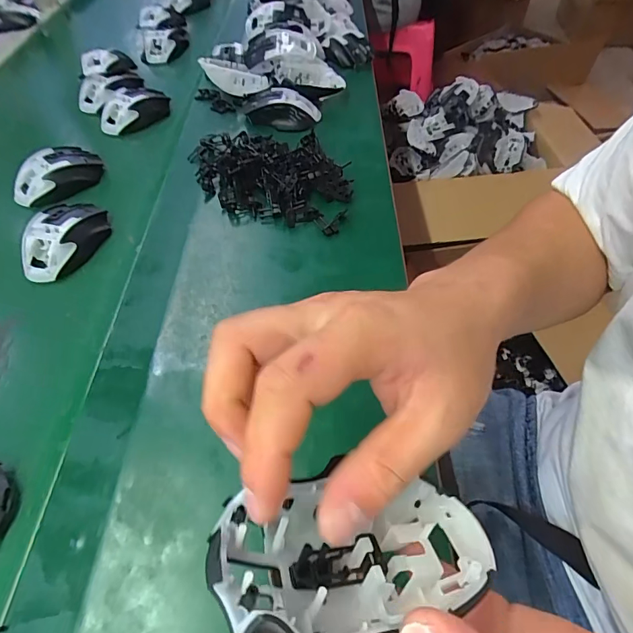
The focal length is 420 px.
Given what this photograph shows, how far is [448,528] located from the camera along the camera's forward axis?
0.643 feet

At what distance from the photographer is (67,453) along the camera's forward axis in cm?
33.5

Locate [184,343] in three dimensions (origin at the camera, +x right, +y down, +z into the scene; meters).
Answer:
(-0.125, 0.026, 0.397)

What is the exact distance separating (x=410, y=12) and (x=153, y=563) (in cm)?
155.7

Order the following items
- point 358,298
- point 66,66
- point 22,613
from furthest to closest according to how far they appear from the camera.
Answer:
1. point 66,66
2. point 22,613
3. point 358,298

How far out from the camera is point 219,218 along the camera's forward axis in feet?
1.67

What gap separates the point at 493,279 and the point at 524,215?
0.437 feet

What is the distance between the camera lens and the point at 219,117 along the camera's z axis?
62.5cm

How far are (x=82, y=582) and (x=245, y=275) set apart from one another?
11.51 inches

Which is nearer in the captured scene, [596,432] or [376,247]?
[596,432]

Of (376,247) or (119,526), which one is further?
(376,247)

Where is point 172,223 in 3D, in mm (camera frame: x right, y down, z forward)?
(-168, -109, 487)

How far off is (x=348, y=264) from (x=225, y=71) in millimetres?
381

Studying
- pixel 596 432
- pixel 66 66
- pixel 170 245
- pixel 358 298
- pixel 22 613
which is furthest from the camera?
pixel 66 66

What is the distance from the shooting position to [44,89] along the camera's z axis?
3.316 ft

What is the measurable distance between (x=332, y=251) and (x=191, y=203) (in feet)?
0.61

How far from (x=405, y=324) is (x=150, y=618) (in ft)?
0.86

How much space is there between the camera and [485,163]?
102.4cm

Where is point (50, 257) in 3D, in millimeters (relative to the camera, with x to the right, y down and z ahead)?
(-284, -63, 445)

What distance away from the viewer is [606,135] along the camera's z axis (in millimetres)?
1336

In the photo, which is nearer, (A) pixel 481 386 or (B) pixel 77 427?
(A) pixel 481 386

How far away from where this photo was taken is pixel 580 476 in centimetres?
31.0

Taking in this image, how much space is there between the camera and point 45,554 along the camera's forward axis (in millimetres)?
294
